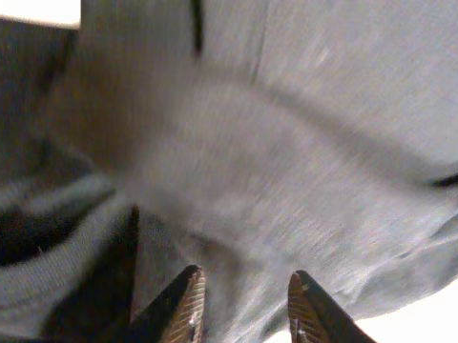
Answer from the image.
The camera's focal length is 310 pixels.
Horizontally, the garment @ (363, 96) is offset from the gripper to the right.
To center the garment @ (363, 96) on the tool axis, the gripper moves 5.1 centimeters to the right and 4.2 centimeters up.
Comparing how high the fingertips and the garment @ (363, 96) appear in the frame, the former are lower.
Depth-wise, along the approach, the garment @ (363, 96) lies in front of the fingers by 6.6 centimeters.
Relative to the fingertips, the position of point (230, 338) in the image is lower.
